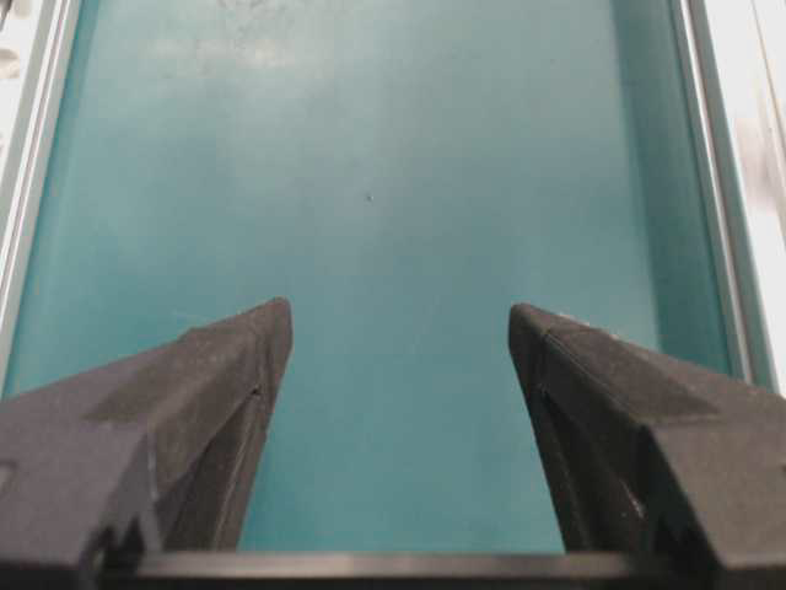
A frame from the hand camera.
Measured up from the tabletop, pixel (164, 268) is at 0 cm.
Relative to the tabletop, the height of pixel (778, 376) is 2 cm.
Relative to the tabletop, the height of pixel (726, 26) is 2 cm.
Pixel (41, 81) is 2 cm above the tabletop.
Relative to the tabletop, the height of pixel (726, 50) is 2 cm.
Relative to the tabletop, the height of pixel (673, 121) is 0 cm.
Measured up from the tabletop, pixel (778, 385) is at 2 cm.
